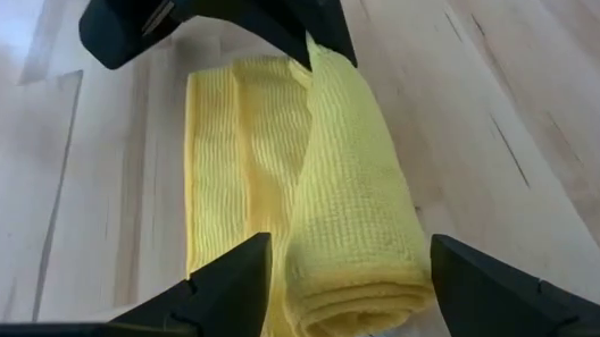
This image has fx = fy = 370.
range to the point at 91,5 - 17.7 cm.
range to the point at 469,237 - 13.8 cm.
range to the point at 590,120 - 15.4 cm.
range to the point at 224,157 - 17.1 cm.
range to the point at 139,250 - 16.2 cm.
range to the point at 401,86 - 18.3 cm.
